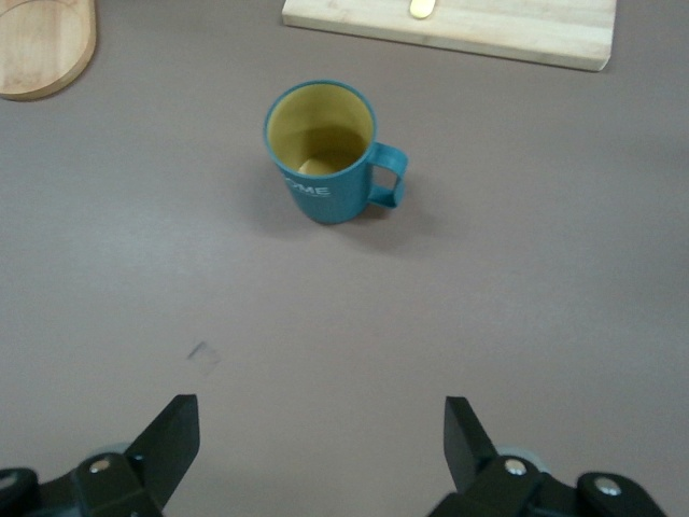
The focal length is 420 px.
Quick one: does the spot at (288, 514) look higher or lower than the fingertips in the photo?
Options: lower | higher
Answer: lower
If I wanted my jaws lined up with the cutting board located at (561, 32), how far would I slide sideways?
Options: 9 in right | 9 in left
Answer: 9 in right
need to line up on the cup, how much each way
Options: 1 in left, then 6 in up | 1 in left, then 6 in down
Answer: 1 in left, then 6 in up
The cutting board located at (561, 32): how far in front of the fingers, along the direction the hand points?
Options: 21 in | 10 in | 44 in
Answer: 10 in
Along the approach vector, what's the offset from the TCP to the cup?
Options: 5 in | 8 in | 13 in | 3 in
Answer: 8 in
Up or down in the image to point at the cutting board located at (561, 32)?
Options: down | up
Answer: up
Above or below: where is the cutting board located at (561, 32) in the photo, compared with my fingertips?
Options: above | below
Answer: above
